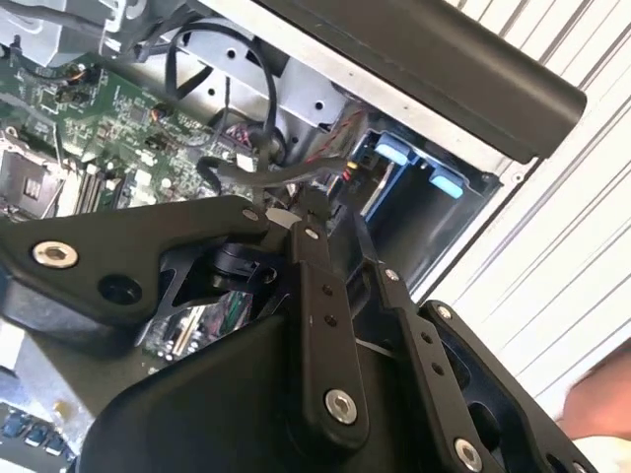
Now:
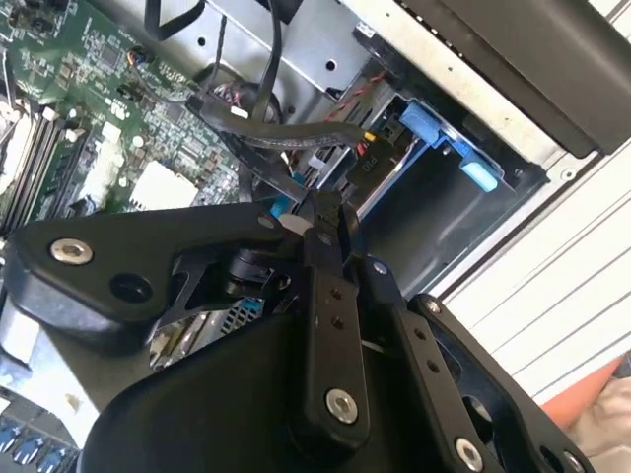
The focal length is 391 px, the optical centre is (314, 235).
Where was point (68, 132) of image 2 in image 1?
[108, 182]
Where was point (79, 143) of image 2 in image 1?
[117, 190]
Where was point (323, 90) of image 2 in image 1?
[316, 125]
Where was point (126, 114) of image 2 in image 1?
[154, 161]
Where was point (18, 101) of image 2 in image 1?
[65, 161]
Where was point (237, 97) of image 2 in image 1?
[246, 135]
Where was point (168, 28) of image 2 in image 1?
[183, 89]
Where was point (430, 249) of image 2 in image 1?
[421, 251]
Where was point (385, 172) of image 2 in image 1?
[371, 191]
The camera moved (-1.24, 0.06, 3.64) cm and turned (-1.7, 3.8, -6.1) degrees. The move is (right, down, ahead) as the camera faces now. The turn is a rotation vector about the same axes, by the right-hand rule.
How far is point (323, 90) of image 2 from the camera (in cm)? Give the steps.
Match in image 1: (316, 125)
Lens distortion: small
Corrected for the turn = (316, 125) rotated by (1.7, -3.8, 6.1) degrees = (302, 112)
Shift in y = 112 − 90 = 22 px
Pixels from centre = 112 − 235 = -123 px
Depth = (focal length × move down − pixels from centre × move ahead) / shift = (391 × 0.06 − (-123) × 3.64) / 22 = (23.46 − (-447.72)) / 22 = 471.18 / 22 = 21.4 cm
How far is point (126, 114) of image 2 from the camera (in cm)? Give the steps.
Match in image 1: (154, 161)
Lens distortion: small
Corrected for the turn = (154, 161) rotated by (1.7, -3.8, 6.1) degrees = (132, 128)
Shift in y = 128 − 114 = 14 px
Pixels from centre = 128 − 235 = -107 px
Depth = (focal length × move down − pixels from centre × move ahead) / shift = (391 × 0.06 − (-107) × 3.64) / 14 = (23.46 − (-389.48)) / 14 = 412.94 / 14 = 29.5 cm
